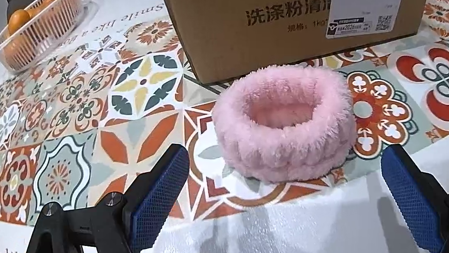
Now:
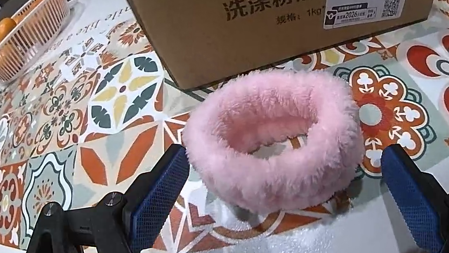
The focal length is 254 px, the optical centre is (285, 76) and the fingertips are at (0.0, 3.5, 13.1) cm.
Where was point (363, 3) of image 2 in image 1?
[360, 17]
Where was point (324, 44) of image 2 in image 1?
[325, 51]
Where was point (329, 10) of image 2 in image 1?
[331, 22]
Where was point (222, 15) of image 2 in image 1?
[243, 21]
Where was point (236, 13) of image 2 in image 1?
[256, 20]
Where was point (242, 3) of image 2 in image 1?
[261, 12]
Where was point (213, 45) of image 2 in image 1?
[233, 46]
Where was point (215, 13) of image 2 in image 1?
[238, 20]
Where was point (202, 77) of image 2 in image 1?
[220, 74]
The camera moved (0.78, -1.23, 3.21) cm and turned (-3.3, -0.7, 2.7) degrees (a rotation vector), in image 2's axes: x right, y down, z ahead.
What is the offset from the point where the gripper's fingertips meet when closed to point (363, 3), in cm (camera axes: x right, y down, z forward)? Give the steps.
In image 1: (360, 17)
Lens distortion: small
Corrected for the turn = (360, 17) rotated by (3.3, 0.7, -2.7) degrees = (361, -3)
Shift in y = -3 - 3 = -6 px, too small to triangulate
Depth by eye ≈ 17.2 cm
Right of the camera ≈ 5.6 cm
Down from the camera ≈ -5.3 cm
From the fingertips = (right, down, depth) - fingertips = (5.6, -5.3, 17.2) - (0.0, 3.5, 13.1) = (5.6, -8.8, 4.1) cm
Between the fingers? no
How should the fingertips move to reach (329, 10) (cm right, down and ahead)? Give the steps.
In image 1: (331, 22)
Lens distortion: small
Corrected for the turn = (331, 22) rotated by (3.3, 0.7, -2.7) degrees = (332, 4)
Shift in y = 4 - 10 = -6 px, too small to triangulate
Depth by eye ≈ 16.8 cm
Right of the camera ≈ 3.0 cm
Down from the camera ≈ -4.5 cm
From the fingertips = (right, down, depth) - fingertips = (3.0, -4.5, 16.8) - (0.0, 3.5, 13.1) = (3.0, -8.0, 3.7) cm
Between the fingers? no
